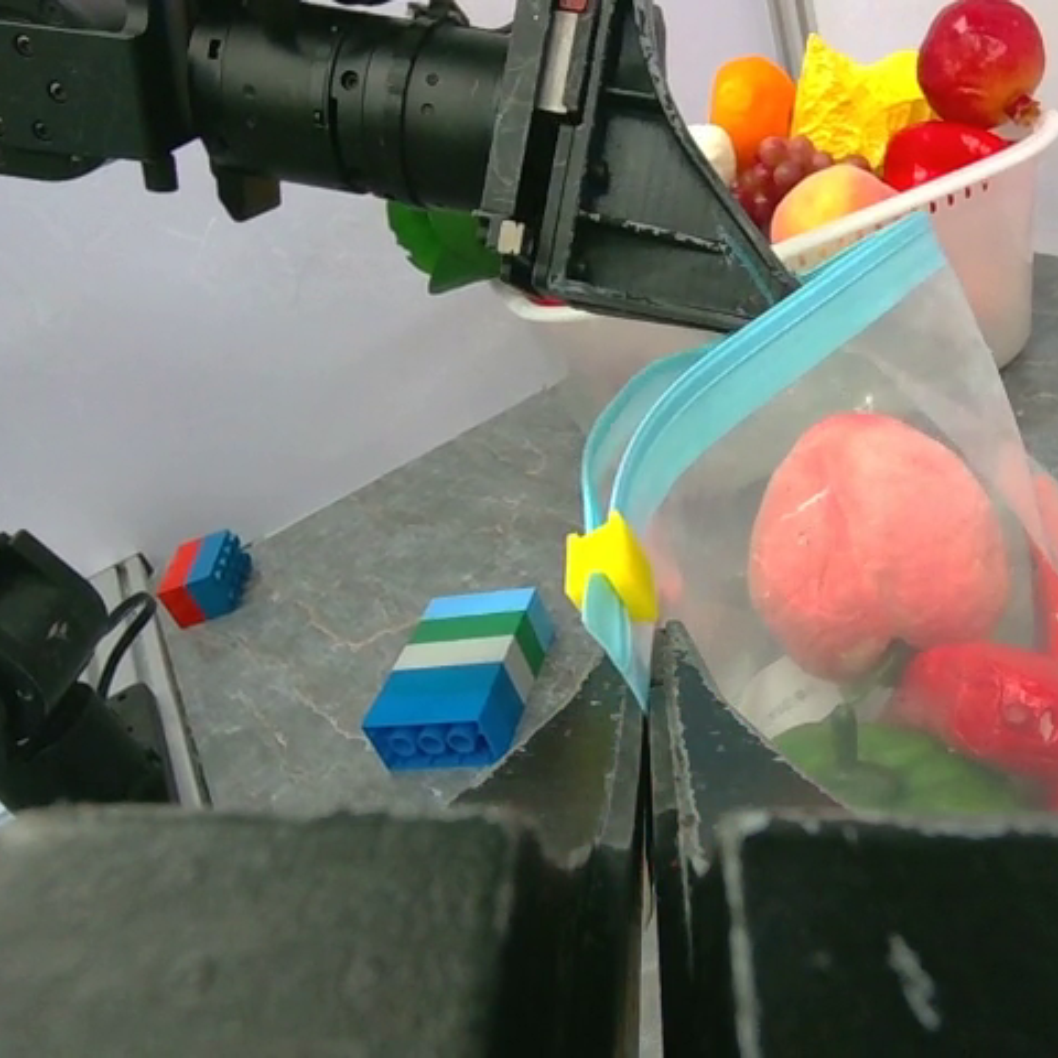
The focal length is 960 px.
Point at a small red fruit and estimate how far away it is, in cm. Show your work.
Location: (984, 49)
Edge pixels: (918, 63), (1045, 63)
Size in the image = 1045 - 918 = 127 px
Actual size ~ 7.3 cm
Depth = focal length * actual size / size in the image = 960 * 7.3 / 127 = 55.2 cm
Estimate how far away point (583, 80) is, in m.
0.270
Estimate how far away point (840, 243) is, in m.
0.493
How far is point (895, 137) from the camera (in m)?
0.606
